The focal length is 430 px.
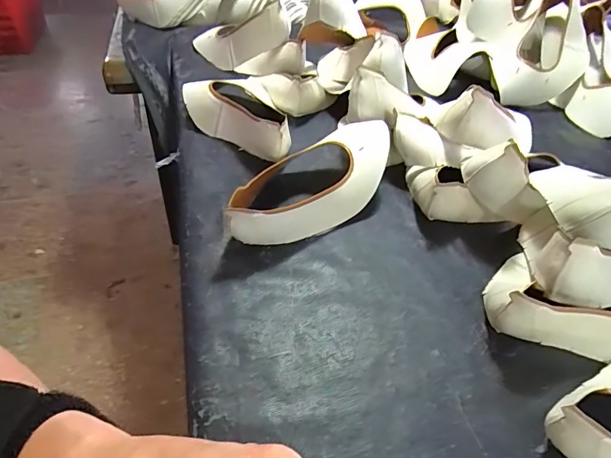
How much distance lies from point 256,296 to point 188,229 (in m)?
0.134

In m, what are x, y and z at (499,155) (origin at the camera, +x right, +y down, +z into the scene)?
(0.218, -0.083, 0.481)

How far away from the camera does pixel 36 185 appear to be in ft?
5.441

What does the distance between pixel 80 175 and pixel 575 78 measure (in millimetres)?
1698

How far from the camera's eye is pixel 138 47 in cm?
93.5

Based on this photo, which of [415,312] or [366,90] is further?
[366,90]

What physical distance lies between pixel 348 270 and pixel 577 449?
255 millimetres

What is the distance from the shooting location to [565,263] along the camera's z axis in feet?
1.323

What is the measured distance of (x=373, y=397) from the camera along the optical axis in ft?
1.264

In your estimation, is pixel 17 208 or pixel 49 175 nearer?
pixel 17 208

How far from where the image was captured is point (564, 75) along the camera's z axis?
740 mm

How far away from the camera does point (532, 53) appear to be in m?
0.821

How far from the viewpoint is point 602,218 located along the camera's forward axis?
16.02 inches

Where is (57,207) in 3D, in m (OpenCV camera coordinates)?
(-0.903, -0.079, 1.562)

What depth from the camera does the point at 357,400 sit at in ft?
1.255

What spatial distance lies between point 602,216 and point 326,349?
290 millimetres

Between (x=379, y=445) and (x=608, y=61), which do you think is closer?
(x=379, y=445)

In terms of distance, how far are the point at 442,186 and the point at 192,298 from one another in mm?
309

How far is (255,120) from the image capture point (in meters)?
0.590

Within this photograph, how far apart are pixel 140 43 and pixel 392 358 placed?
2.863ft

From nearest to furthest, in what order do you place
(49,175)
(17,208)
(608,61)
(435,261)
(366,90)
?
(435,261) < (366,90) < (608,61) < (17,208) < (49,175)

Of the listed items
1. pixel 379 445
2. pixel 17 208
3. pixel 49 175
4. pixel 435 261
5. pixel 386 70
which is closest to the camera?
pixel 379 445

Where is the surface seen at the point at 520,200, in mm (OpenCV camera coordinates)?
(273, -37, 546)
